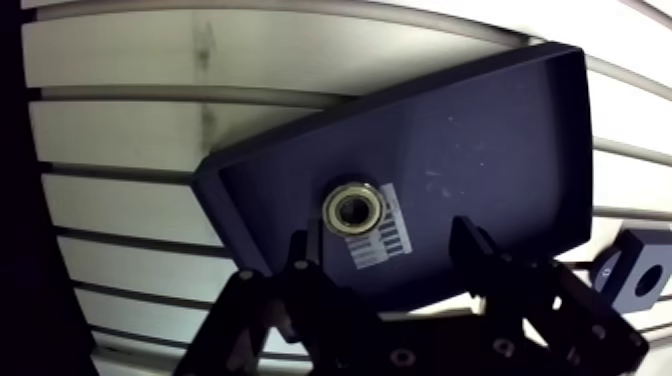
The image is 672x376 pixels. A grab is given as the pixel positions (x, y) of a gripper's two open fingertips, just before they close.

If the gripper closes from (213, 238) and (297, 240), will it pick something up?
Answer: No

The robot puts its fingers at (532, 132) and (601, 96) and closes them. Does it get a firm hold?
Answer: Yes

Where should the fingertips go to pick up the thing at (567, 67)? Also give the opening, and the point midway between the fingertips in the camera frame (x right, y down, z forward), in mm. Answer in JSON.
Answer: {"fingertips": [[379, 68], [395, 117]], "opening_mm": 26, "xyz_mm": [32, -48, 180]}

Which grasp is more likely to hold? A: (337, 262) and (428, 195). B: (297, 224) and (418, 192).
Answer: B

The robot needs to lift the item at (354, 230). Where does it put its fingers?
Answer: [[320, 245], [398, 165]]

